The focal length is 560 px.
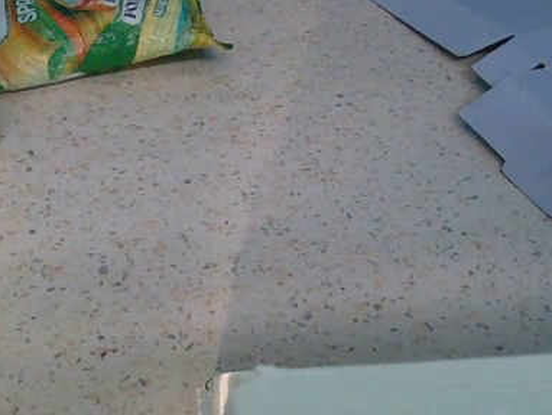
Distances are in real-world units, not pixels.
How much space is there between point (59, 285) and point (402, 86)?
22.5 centimetres

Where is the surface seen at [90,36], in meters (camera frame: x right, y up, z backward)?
(-0.100, 0.091, -0.301)

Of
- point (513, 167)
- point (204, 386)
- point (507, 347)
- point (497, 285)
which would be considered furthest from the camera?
point (513, 167)

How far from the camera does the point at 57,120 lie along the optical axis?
28.9cm

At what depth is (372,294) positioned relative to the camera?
0.234m

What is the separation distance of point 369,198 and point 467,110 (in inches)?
3.37

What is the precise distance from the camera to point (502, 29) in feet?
1.166

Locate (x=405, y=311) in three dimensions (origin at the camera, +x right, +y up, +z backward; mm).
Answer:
(52, -42, -229)

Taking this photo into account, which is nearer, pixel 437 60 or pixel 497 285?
pixel 497 285

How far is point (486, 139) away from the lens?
304mm

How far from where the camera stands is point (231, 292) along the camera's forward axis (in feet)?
0.743

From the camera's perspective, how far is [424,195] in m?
0.278

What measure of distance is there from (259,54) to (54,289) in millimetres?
199

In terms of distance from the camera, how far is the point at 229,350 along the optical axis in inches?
8.19

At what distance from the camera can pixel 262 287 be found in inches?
9.07

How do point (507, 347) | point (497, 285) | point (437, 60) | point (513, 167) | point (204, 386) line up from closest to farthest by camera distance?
point (204, 386) → point (507, 347) → point (497, 285) → point (513, 167) → point (437, 60)

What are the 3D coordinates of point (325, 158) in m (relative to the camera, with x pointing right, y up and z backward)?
(0.025, 0.024, -0.290)

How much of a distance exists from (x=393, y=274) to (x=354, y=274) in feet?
0.055

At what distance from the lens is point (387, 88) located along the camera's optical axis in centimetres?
33.8

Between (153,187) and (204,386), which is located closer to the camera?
(204,386)

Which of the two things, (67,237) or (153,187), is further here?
(153,187)

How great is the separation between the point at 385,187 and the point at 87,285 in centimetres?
14.7

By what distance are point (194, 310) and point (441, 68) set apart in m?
0.229
